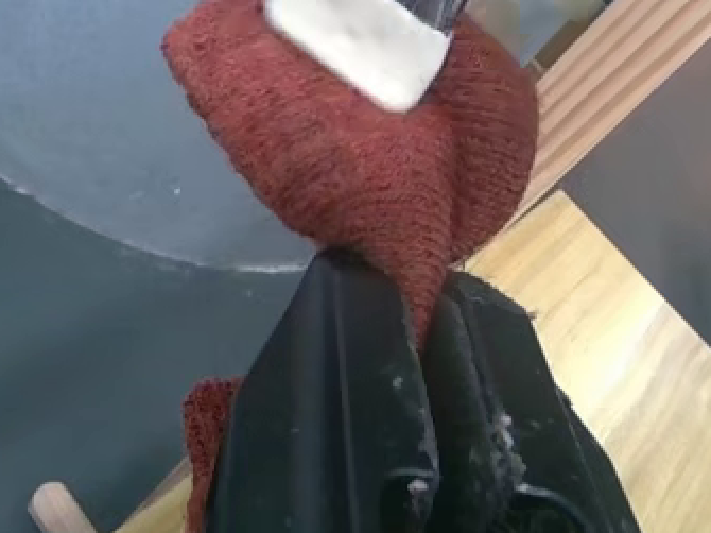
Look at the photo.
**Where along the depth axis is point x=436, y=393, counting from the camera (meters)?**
0.073

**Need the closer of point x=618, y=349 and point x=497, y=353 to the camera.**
point x=497, y=353

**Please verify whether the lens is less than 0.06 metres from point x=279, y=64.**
No

